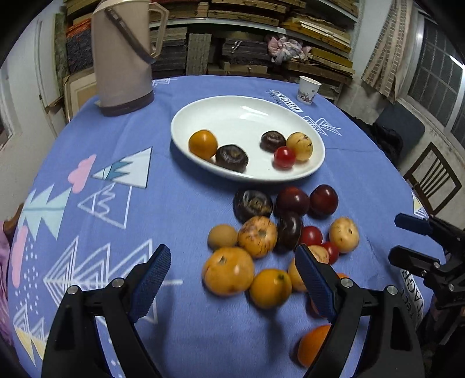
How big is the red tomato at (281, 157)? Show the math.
Actual size ≈ 3.3 cm
Endpoints: (273, 157), (296, 157)
Size in pixels = 296 − 273 = 23 px
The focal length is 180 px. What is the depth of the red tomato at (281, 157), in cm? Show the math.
Depth = focal length × actual size / size in pixels = 180 × 3.3 / 23 = 25.8 cm
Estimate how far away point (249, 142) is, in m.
0.29
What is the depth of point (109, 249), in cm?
15.9
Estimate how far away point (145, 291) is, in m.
0.07
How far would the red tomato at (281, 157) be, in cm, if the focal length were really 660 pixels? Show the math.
Depth = focal length × actual size / size in pixels = 660 × 3.3 / 23 = 94.7 cm
